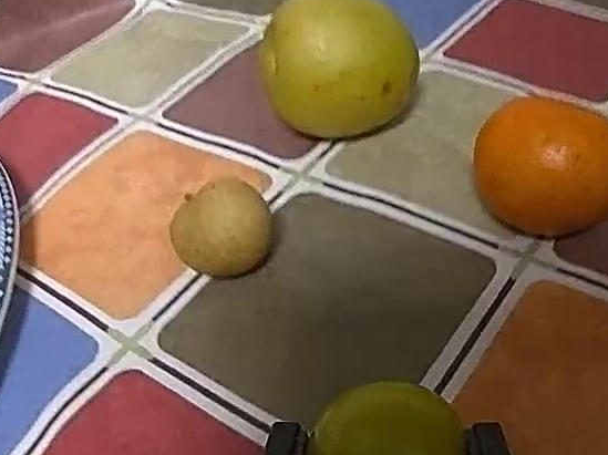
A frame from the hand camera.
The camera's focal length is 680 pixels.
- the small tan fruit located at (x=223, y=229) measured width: 27mm.
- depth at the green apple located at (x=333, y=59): 196mm.
